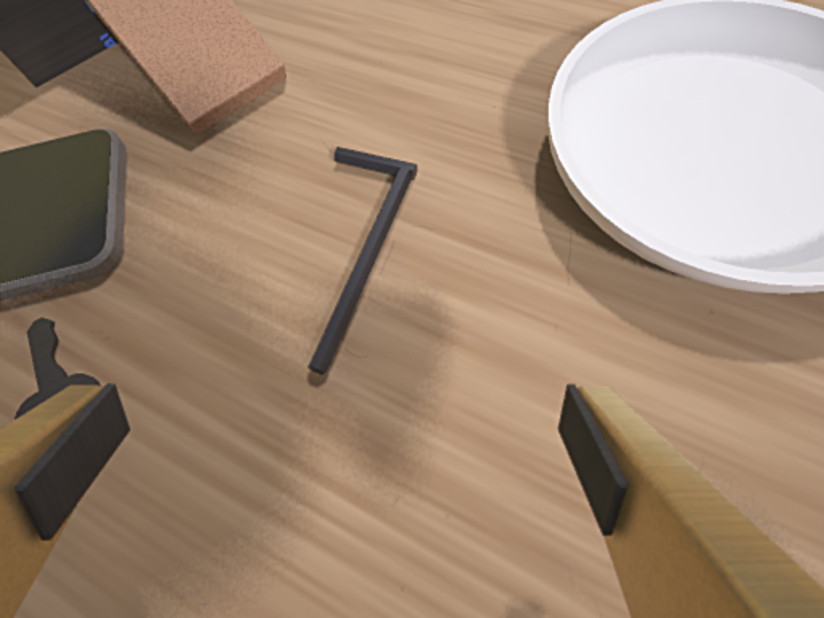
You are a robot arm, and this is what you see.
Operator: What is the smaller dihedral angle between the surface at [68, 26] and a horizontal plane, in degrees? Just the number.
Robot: 90
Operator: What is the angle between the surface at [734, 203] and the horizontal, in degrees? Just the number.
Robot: 0
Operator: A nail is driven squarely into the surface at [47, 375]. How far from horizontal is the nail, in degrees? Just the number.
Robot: 89
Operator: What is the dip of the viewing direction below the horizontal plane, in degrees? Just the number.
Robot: 64
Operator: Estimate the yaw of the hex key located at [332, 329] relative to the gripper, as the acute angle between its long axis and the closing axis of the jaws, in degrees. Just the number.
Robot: 70
